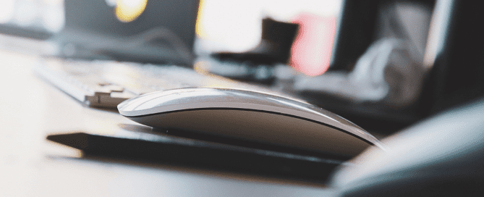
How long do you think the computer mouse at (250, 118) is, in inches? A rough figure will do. 4 in.
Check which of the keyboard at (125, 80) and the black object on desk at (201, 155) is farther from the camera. The keyboard.
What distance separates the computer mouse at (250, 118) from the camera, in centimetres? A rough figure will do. 21 cm.
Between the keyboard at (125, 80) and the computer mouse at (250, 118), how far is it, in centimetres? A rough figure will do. 14 cm.
